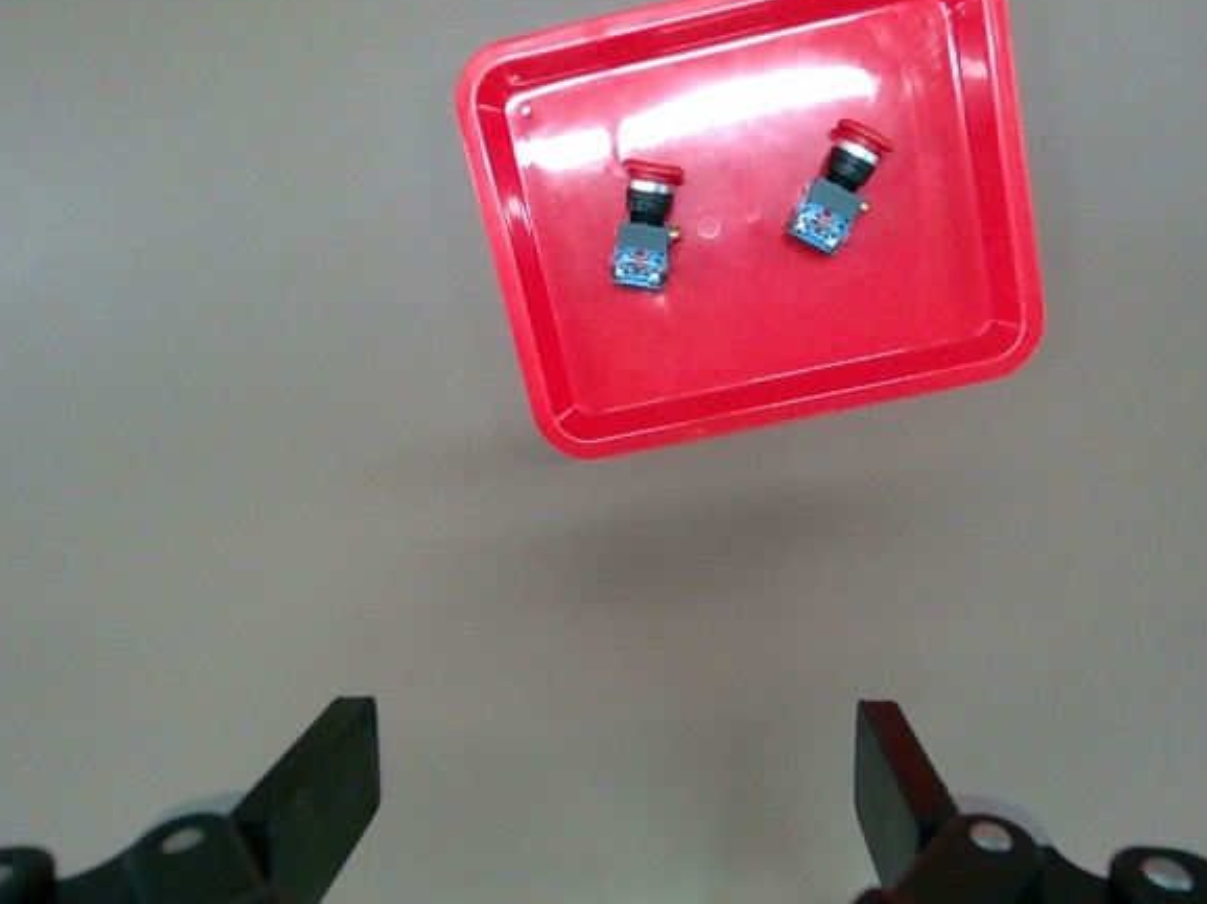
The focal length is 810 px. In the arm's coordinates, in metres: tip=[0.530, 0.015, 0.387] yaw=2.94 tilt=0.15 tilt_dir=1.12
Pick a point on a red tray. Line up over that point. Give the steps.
Red tray: at (727, 84)
Going straight down, the gripper lands at: (677, 367)
Offset right in the picture: about 0.034 m
Offset up in the picture: about 0.179 m
Picture right, in the arm's axes = (cos(yaw), sin(yaw)) = (cos(2.94), sin(2.94)) = (-0.980, 0.200)
Picture up, in the arm's axes = (-sin(yaw), cos(yaw)) = (-0.200, -0.980)
Move = offset right * picture right + offset up * picture up = 0.034 * (-0.980, 0.200) + 0.179 * (-0.200, -0.980) = (-0.069, -0.169) m
Goal = tip + move = (0.530, 0.015) + (-0.069, -0.169) = (0.461, -0.154) m
Distance to move = sqrt((-0.069)^2 + (-0.169)^2) = 0.183 m
Lined up before moving (within 0.02 m)? 0.183 >= 0.02, so no
